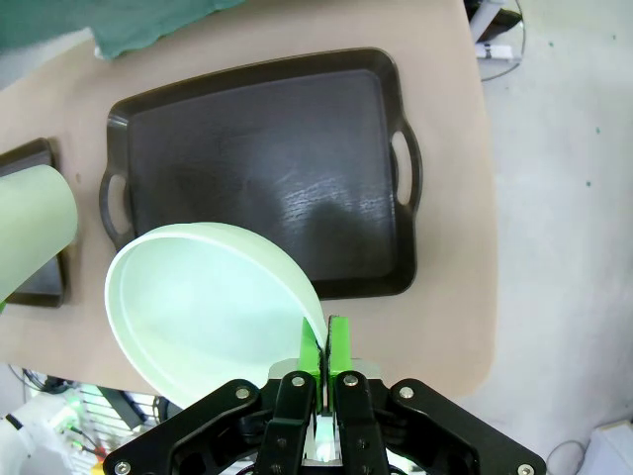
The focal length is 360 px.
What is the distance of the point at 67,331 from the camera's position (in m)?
0.520

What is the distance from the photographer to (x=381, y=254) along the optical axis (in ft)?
1.398

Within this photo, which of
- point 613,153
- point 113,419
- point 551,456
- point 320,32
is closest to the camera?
point 320,32

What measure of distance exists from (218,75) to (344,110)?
0.532 ft

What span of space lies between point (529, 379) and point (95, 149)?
5.648 ft

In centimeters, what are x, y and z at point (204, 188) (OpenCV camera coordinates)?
(-14.5, -7.1, 44.3)

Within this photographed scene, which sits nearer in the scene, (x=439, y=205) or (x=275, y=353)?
(x=275, y=353)

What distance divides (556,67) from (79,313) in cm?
175.4

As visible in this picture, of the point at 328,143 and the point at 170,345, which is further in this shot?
the point at 328,143

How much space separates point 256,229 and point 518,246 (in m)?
1.205

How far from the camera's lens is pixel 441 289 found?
1.398 ft

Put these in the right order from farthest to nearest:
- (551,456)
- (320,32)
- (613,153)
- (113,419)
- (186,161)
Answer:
1. (551,456)
2. (613,153)
3. (113,419)
4. (186,161)
5. (320,32)

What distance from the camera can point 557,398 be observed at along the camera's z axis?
52.07 inches

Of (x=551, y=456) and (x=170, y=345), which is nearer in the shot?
(x=170, y=345)

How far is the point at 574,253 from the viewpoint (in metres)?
1.237

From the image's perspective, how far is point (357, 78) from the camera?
1.319ft

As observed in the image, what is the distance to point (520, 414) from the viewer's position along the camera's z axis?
1.359 metres

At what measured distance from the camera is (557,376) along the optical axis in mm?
1311

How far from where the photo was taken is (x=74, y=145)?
1.537 ft

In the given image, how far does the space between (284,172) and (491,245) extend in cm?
27.0

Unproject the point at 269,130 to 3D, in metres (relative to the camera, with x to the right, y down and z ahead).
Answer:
(-0.058, -0.139, 0.422)

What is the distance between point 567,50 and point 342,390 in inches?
67.17

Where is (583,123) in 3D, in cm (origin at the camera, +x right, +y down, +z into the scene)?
(111.1, -50.5, 115.4)
